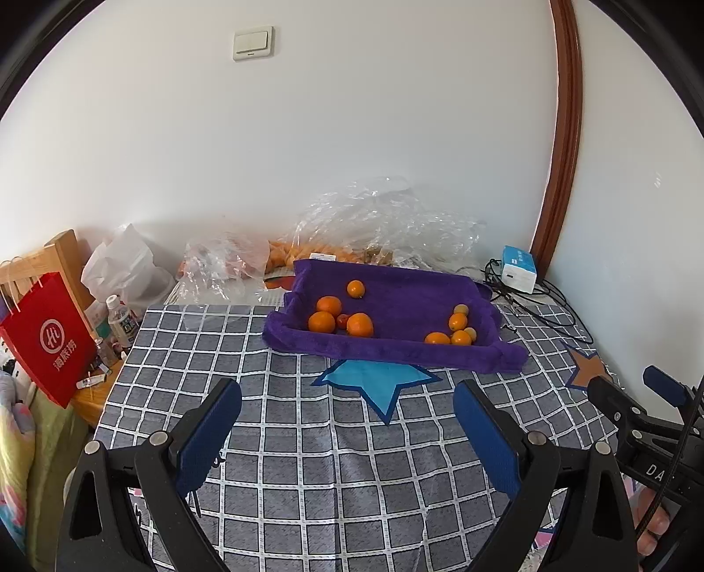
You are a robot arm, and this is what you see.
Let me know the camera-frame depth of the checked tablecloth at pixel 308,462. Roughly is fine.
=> 25 centimeters
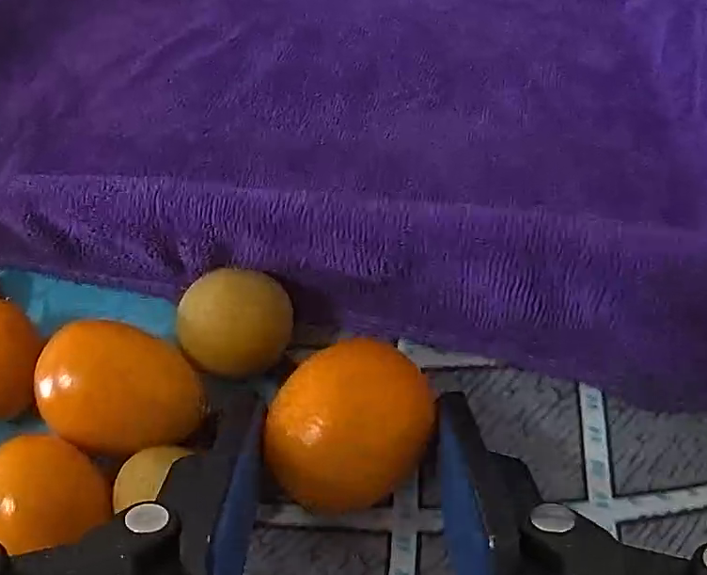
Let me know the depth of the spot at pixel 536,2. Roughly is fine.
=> 21 centimeters
